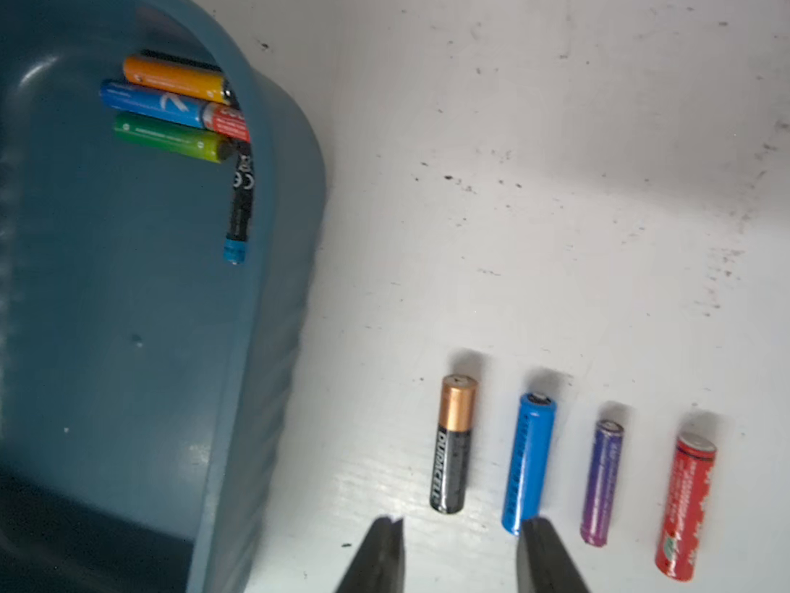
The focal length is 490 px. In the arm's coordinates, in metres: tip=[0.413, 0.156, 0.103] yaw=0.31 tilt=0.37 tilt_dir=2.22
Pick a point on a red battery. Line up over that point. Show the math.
Red battery: pixel (695, 452)
Going straight down, the gripper lands at: (480, 386)
Offset right in the image ≈ 0.076 m
Offset up in the image ≈ -0.017 m
Image right, in the arm's axes = (cos(yaw), sin(yaw)) = (cos(0.31), sin(0.31)) = (0.952, 0.305)
Image up, in the arm's axes = (-sin(yaw), cos(yaw)) = (-0.305, 0.952)
Move = offset right × image right + offset up × image up = 0.076 × (0.952, 0.305) + (-0.017) × (-0.305, 0.952) = (0.078, 0.007) m
Goal = tip + move = (0.413, 0.156) + (0.078, 0.007) = (0.491, 0.163) m
Distance to move = √(0.078² + 0.007²) = 0.078 m
Already lined up (within 0.02 m)? 0.078 ≥ 0.02, so no
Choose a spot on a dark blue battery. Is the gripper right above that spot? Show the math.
Dark blue battery: pixel (536, 407)
Going straight down, the gripper lands at: (480, 386)
Offset right in the image ≈ 0.021 m
Offset up in the image ≈ -0.005 m
Image right, in the arm's axes = (cos(yaw), sin(yaw)) = (cos(0.31), sin(0.31)) = (0.952, 0.305)
Image up, in the arm's axes = (-sin(yaw), cos(yaw)) = (-0.305, 0.952)
Move = offset right × image right + offset up × image up = 0.021 × (0.952, 0.305) + (-0.005) × (-0.305, 0.952) = (0.022, 0.002) m
Goal = tip + move = (0.413, 0.156) + (0.022, 0.002) = (0.435, 0.158) m
Distance to move = √(0.022² + 0.002²) = 0.022 m
Lined up (within 0.02 m)? 0.022 ≥ 0.02, so no
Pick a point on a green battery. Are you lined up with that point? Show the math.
Green battery: pixel (140, 129)
Going straight down, the gripper lands at: (480, 386)
Offset right in the image ≈ -0.131 m
Offset up in the image ≈ 0.089 m
Image right, in the arm's axes = (cos(yaw), sin(yaw)) = (cos(0.31), sin(0.31)) = (0.952, 0.305)
Image up, in the arm's axes = (-sin(yaw), cos(yaw)) = (-0.305, 0.952)
Move = offset right × image right + offset up × image up = -0.131 × (0.952, 0.305) + 0.089 × (-0.305, 0.952) = (-0.152, 0.045) m
Goal = tip + move = (0.413, 0.156) + (-0.152, 0.045) = (0.261, 0.201) m
Distance to move = √((-0.152)² + 0.045²) = 0.159 m
Lined up (within 0.02 m)? 0.159 ≥ 0.02, so no
